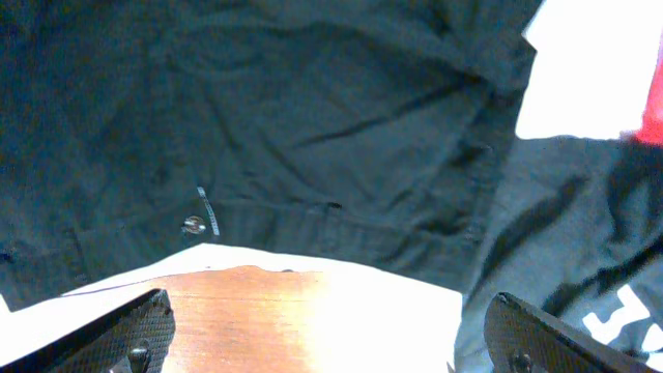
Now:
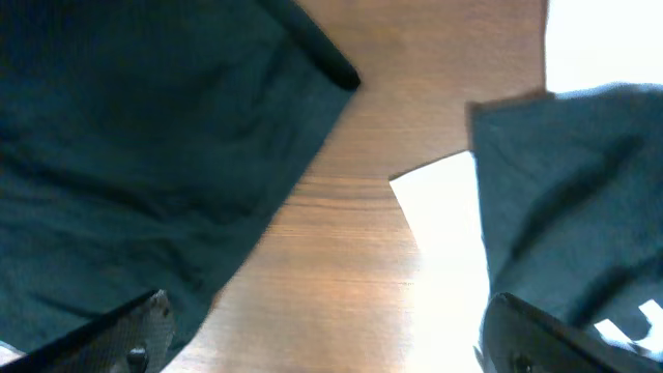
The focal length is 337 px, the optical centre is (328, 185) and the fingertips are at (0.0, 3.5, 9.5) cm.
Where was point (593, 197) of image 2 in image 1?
[550, 226]
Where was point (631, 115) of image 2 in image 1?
[576, 161]
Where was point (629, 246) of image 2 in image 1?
[576, 267]
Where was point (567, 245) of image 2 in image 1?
[528, 265]
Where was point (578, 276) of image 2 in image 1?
[536, 292]
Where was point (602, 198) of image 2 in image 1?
[557, 226]
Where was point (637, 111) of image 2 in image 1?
[581, 158]
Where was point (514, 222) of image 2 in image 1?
[488, 245]
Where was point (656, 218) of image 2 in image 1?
[596, 244]
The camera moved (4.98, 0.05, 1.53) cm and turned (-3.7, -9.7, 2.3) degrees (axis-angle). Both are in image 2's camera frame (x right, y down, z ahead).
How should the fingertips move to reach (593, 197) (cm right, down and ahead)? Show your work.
Same point in image 1: (550, 226)
Lens distortion: small
With the camera's turn undone = (550, 226) rotated by (3.7, 9.7, -2.3) degrees = (643, 197)
Shift in x = 643 - 593 = 50 px
Pixels from centre = 643 - 328 = 315 px
Depth = (focal length · move right - pixels from centre · move ahead) / shift = (337 · 4.98 - 315 · 1.53) / 50 = (1678.26 - 481.95) / 50 = 1196.31 / 50 = 23.9 cm
Right of the camera ≈ 19.0 cm
Down from the camera ≈ 0.9 cm
Offset = (right, down, depth) - fingertips = (19.0, 0.9, 23.9) - (0.0, 3.5, 9.5) = (19.0, -2.6, 14.4) cm
Between the fingers? no
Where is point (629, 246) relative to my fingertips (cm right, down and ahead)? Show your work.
Same point in image 1: (576, 267)
Lens distortion: small
With the camera's turn undone = (576, 267) rotated by (3.7, 9.7, -2.3) degrees = (676, 243)
Shift in x = 676 - 629 = 47 px
Pixels from centre = 676 - 328 = 348 px
Depth = (focal length · move right - pixels from centre · move ahead) / shift = (337 · 4.98 - 348 · 1.53) / 47 = (1678.26 - 532.44) / 47 = 1145.82 / 47 = 24.4 cm
Right of the camera ≈ 22.0 cm
Down from the camera ≈ 4.5 cm
Offset = (right, down, depth) - fingertips = (22.0, 4.5, 24.4) - (0.0, 3.5, 9.5) = (22.0, 1.0, 14.9) cm
Between the fingers? no
